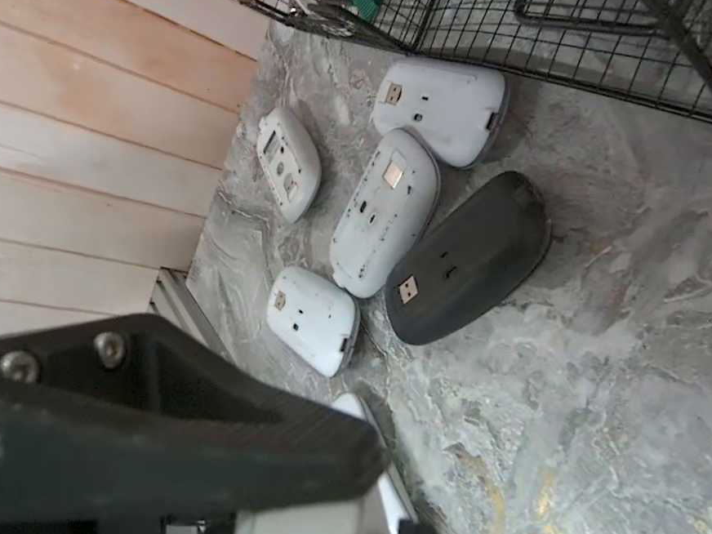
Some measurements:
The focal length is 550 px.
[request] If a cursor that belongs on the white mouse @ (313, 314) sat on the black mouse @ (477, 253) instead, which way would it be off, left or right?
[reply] Right.
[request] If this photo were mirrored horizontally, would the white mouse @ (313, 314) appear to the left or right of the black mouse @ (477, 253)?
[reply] Right.
